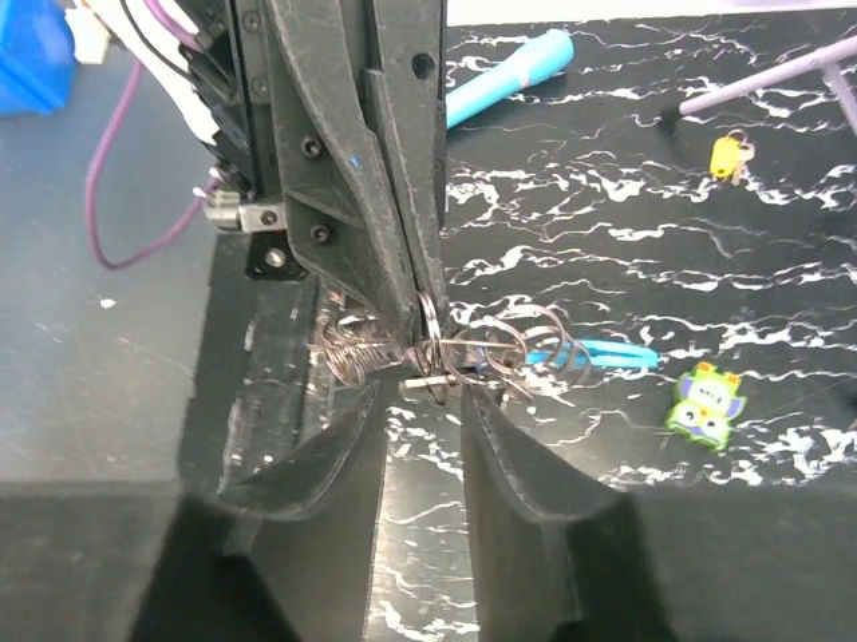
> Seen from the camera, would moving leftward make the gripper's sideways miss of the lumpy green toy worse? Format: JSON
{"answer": "yes"}
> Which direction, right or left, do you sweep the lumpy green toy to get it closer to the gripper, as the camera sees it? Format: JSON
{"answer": "left"}
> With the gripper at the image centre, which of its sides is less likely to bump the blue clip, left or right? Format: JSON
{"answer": "left"}
